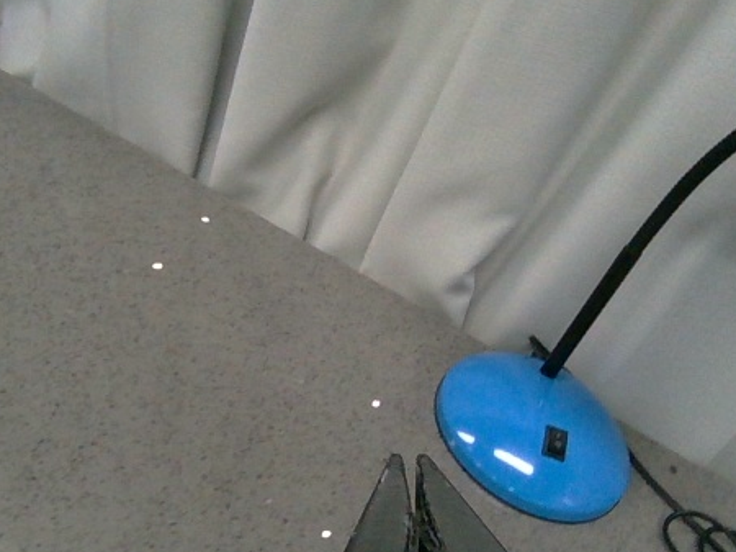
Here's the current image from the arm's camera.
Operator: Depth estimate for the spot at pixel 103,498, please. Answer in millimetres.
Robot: 314 millimetres
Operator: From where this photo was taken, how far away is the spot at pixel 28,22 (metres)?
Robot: 0.624 metres
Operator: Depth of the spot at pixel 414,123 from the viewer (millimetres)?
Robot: 529 millimetres
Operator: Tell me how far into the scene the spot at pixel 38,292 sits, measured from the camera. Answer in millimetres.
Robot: 406 millimetres
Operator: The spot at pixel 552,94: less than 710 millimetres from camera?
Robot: Yes
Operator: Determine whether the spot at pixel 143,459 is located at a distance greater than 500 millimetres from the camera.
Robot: No
